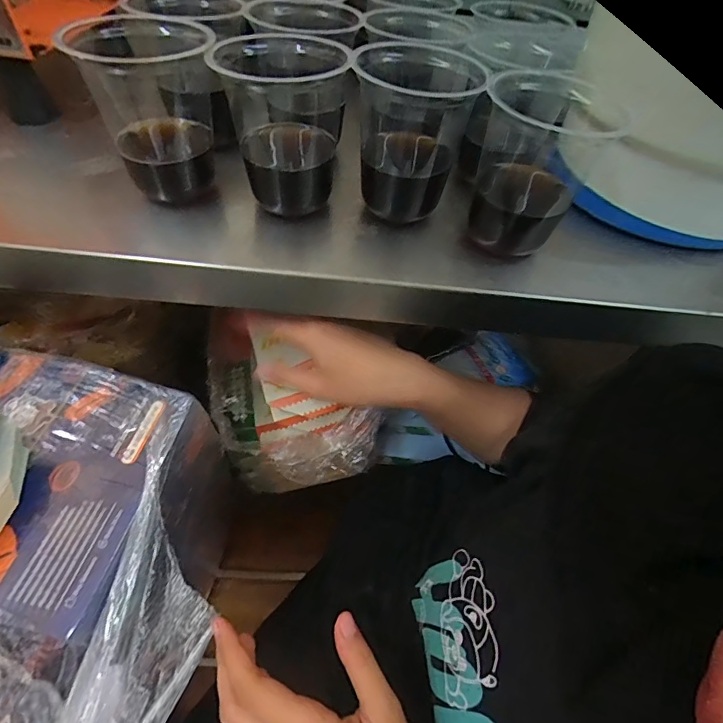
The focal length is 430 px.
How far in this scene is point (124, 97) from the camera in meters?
0.272

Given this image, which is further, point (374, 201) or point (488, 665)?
point (374, 201)

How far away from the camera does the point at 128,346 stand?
0.526 meters

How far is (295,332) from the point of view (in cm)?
32.3

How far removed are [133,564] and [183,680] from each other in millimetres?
78

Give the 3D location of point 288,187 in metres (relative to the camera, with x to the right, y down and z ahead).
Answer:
(-0.052, -0.125, 0.307)

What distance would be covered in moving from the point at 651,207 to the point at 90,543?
479mm

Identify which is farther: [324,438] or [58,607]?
[324,438]

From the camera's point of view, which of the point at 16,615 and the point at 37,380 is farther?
the point at 37,380

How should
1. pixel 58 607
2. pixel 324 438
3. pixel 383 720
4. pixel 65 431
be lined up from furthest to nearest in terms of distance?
pixel 324 438
pixel 65 431
pixel 58 607
pixel 383 720

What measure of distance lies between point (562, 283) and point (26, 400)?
1.326 feet

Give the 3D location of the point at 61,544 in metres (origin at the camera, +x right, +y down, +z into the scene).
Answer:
(-0.195, 0.119, 0.278)

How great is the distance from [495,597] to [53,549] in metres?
0.279

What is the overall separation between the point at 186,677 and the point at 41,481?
161 millimetres

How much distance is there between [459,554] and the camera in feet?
0.940

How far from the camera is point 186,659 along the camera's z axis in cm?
27.3

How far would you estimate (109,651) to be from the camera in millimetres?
263

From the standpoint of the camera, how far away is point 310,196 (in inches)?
12.44

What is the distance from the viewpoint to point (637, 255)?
336mm

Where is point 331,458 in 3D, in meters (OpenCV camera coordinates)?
(-0.034, 0.110, 0.485)

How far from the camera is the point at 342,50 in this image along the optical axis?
0.280 metres

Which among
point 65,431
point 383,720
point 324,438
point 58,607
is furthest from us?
point 324,438

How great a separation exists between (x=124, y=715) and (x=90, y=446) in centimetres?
16.8
